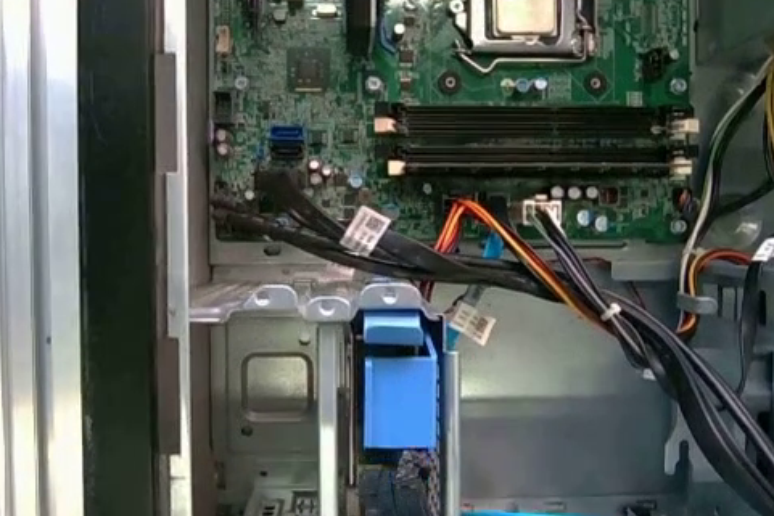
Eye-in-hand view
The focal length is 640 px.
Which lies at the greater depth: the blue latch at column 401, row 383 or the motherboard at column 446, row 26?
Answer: The farther one is the motherboard.
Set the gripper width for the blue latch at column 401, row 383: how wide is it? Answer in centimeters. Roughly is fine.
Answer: It measures about 2 centimeters.
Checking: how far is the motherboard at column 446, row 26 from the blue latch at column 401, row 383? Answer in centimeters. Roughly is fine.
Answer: Best guess: 21 centimeters.
